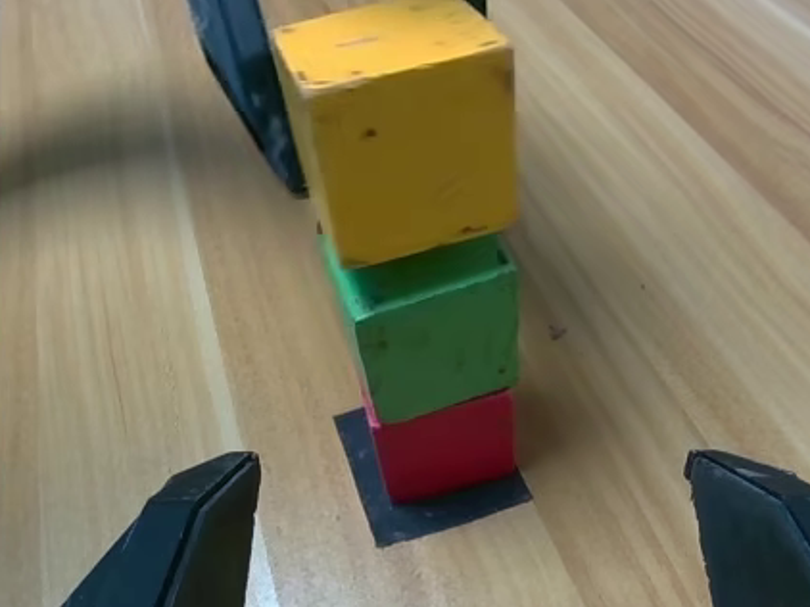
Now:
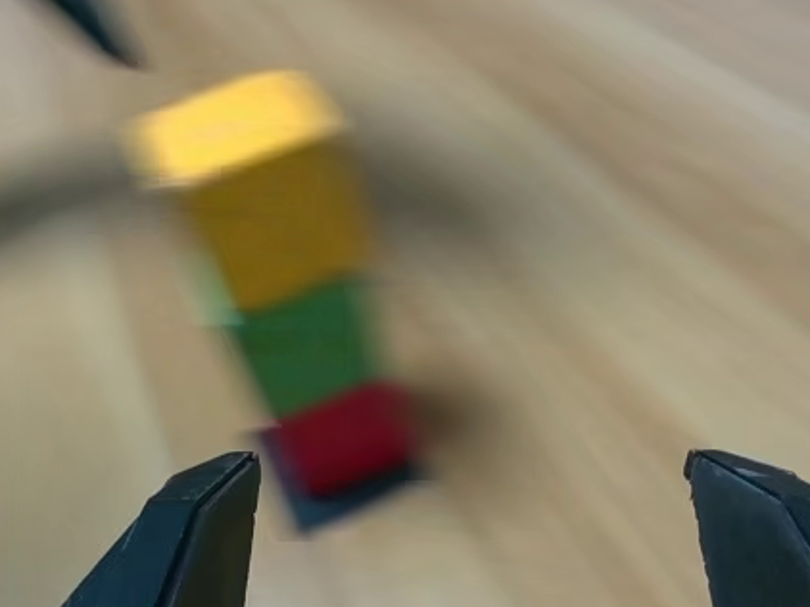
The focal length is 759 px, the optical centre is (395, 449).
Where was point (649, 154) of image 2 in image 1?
[805, 168]
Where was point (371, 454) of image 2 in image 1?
[473, 466]
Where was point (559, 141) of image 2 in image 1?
[703, 138]
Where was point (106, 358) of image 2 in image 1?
[185, 306]
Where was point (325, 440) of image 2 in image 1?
[429, 446]
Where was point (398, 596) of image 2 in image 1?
out of view
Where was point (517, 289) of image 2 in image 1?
[644, 300]
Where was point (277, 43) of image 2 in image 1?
out of view
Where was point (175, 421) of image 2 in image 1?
[255, 390]
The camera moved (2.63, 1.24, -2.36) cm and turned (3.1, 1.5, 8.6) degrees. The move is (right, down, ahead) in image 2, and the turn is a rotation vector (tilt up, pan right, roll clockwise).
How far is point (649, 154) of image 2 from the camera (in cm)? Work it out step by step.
Same point in image 1: (805, 168)
Lens distortion: small
With the camera's turn undone = (805, 168) rotated by (-3.1, -1.5, -8.6) degrees = (730, 163)
Shift in x = 730 - 649 = 81 px
Pixels from centre = 730 - 395 = 335 px
Depth = (focal length * move right - pixels from centre * move ahead) / shift = (759 * 2.63 - 335 * (-2.36)) / 81 = (1996.17 - (-790.6)) / 81 = 2786.77 / 81 = 34.4 cm
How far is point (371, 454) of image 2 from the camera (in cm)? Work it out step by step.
Same point in image 1: (473, 466)
Lens distortion: small
With the camera's turn undone = (473, 466) rotated by (-3.1, -1.5, -8.6) degrees = (458, 497)
Shift in x = 458 - 371 = 87 px
Pixels from centre = 458 - 395 = 63 px
Depth = (focal length * move right - pixels from centre * move ahead) / shift = (759 * 2.63 - 63 * (-2.36)) / 87 = (1996.17 - (-148.68)) / 87 = 2144.85 / 87 = 24.7 cm
